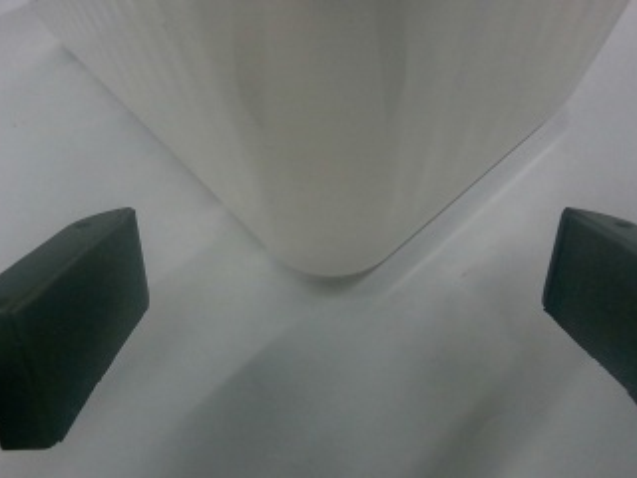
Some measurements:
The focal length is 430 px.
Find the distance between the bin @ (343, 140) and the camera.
0.076 meters
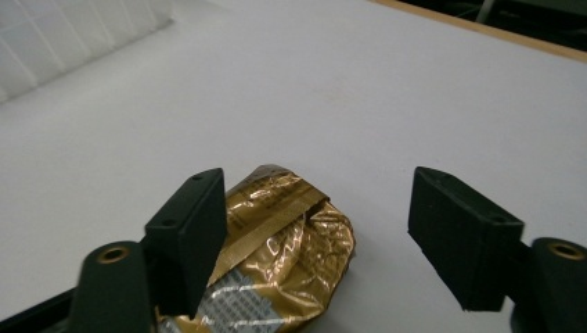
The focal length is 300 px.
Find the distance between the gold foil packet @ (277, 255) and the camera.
0.137 meters
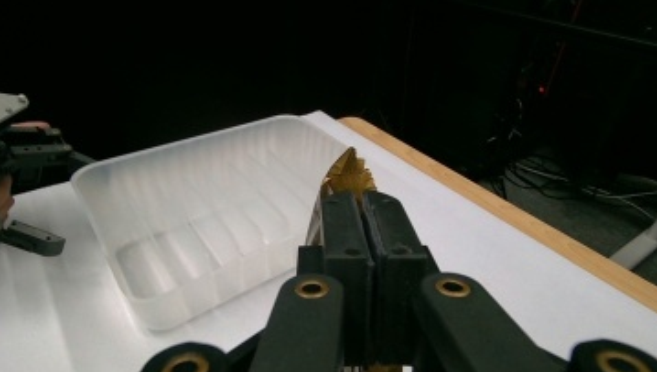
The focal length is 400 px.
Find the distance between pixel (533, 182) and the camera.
1.830 meters
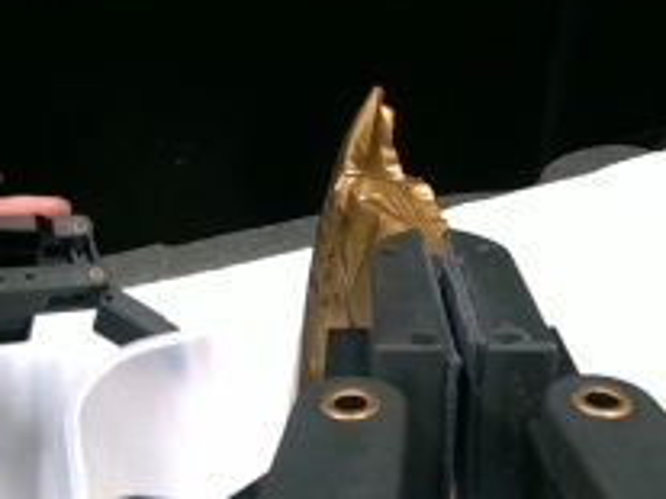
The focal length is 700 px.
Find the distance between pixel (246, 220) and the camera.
1.257 meters
